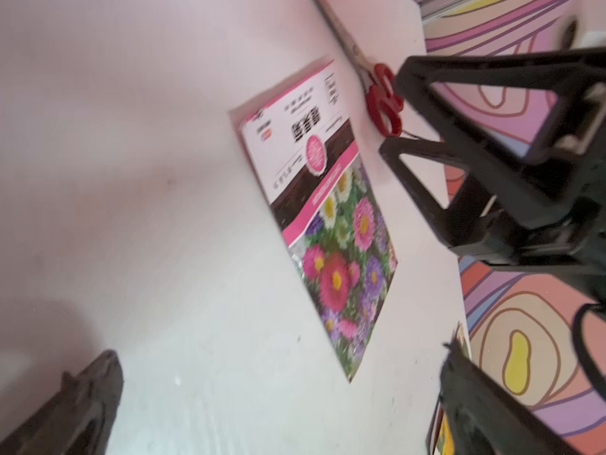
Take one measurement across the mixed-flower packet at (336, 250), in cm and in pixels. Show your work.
Physical span ≈ 17.1 cm
Edge pixels: (285, 92), (367, 343)
Span in pixels = √((367 - 285)² + (343 - 92)²) = 264 px
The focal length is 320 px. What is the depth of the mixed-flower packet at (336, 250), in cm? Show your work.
Depth = focal length × physical span / span in pixels = 320 × 17.1 / 264 = 20.7 cm
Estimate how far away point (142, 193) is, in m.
0.117
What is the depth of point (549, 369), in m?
0.454
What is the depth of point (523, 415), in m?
0.068
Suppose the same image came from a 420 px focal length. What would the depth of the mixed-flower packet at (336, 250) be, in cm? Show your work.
Depth = focal length × physical span / span in pixels = 420 × 17.1 / 264 = 27.2 cm
